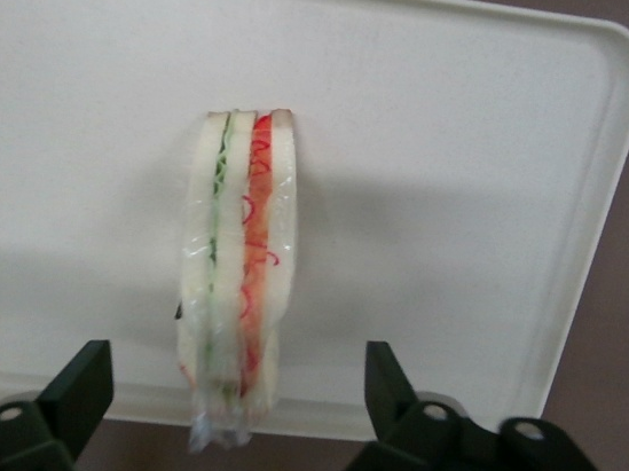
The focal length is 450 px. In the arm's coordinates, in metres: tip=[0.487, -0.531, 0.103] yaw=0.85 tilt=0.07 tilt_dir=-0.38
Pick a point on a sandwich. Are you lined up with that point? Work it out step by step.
Sandwich: at (237, 281)
Spot straight below the gripper: (245, 320)
Gap right in the picture ≈ -0.002 m
Gap up in the picture ≈ 0.016 m
Picture right, in the arm's axes = (cos(yaw), sin(yaw)) = (cos(0.85), sin(0.85)) = (0.660, 0.751)
Picture up, in the arm's axes = (-sin(yaw), cos(yaw)) = (-0.751, 0.660)
Move = gap right × picture right + gap up × picture up = -0.002 × (0.660, 0.751) + 0.016 × (-0.751, 0.660) = (-0.013, 0.009) m
Goal = tip + move = (0.487, -0.531) + (-0.013, 0.009) = (0.474, -0.522) m
Length of the move = √((-0.013)² + 0.009²) = 0.016 m
Lined up (within 0.02 m)? 0.016 < 0.02, so yes
